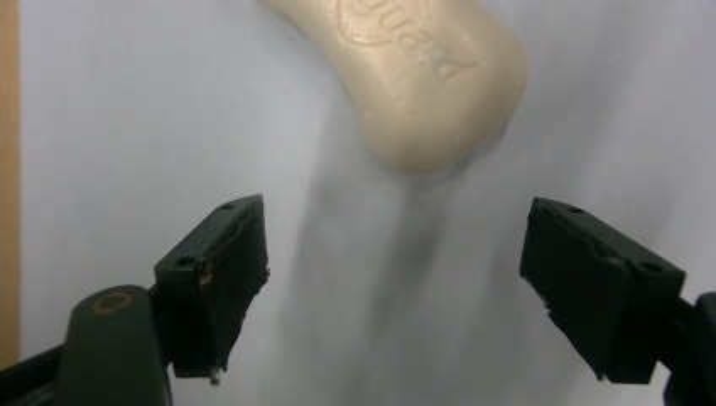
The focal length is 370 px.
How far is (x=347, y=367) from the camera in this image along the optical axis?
16.2 cm

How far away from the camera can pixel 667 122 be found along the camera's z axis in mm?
128

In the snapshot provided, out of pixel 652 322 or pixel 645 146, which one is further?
pixel 645 146

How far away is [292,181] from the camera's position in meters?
0.138

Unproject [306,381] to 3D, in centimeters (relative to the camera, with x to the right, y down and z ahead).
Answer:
(-2.3, 8.0, 16.4)

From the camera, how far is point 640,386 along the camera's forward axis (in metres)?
0.160

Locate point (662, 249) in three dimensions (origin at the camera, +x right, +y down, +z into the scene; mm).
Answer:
(119, 18, 142)

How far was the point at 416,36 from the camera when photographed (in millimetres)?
92

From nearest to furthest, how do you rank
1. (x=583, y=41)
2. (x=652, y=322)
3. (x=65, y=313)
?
(x=652, y=322) → (x=583, y=41) → (x=65, y=313)

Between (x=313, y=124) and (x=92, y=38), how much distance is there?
81mm

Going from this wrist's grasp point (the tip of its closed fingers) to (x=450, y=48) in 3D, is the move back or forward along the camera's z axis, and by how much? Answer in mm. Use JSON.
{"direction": "back", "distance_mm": 19}

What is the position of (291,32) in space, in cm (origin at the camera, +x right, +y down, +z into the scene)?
(-2.2, -5.7, 12.3)

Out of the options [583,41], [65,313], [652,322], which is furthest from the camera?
[65,313]

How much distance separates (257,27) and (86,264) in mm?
117

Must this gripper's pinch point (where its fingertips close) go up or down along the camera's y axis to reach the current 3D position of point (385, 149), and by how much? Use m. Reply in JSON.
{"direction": "up", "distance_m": 0.022}

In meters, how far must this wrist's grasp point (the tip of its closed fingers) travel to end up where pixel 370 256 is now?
0.037

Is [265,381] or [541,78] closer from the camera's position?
[541,78]

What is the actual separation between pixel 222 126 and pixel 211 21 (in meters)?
0.035

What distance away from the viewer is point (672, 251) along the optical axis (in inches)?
5.59

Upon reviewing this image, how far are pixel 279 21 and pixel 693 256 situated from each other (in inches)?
7.01

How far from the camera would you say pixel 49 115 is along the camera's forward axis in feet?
0.435

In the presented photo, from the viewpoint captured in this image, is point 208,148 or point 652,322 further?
point 208,148

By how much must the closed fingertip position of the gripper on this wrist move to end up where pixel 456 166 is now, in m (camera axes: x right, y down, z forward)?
(0.028, -0.020, 0.022)

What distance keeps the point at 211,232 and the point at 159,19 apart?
0.090 m

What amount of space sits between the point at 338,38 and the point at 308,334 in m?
0.118

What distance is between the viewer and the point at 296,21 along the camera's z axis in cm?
10.0

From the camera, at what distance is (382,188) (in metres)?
0.138
